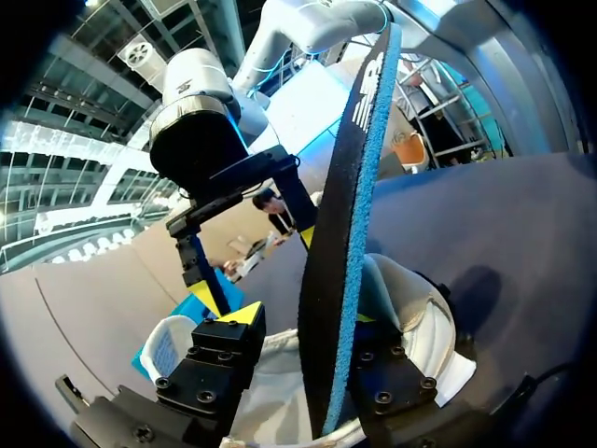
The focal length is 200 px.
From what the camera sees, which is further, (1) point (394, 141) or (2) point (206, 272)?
(1) point (394, 141)

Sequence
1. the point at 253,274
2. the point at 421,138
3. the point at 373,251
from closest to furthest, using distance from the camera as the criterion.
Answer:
the point at 373,251
the point at 253,274
the point at 421,138

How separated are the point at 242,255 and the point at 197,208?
1.83m

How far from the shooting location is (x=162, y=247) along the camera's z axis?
2088 millimetres

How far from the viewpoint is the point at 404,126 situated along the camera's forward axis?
187.9cm

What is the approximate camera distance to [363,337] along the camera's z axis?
71 millimetres

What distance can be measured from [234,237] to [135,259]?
131.8 cm

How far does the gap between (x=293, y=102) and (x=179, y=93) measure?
182.2 centimetres

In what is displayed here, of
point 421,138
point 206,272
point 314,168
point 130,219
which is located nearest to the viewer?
point 206,272

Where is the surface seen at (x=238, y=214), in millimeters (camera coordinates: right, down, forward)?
(-707, -174, 2315)

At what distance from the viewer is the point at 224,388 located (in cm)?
4.4

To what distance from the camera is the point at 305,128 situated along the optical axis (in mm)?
1740

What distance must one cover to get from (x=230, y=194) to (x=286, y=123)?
1.86 metres

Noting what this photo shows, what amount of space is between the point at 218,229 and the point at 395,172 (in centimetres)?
206.0

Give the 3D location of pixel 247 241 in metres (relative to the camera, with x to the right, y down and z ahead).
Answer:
(-0.592, 0.152, 2.326)

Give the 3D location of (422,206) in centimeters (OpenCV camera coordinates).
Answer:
(23.1, -4.0, 31.1)

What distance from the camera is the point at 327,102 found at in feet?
5.19

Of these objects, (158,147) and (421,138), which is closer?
(158,147)

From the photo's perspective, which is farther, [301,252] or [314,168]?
[314,168]

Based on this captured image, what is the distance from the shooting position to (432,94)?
1323 millimetres

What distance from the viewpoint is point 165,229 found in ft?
7.22

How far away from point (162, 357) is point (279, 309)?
13.71 inches

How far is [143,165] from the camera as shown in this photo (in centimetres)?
414.3
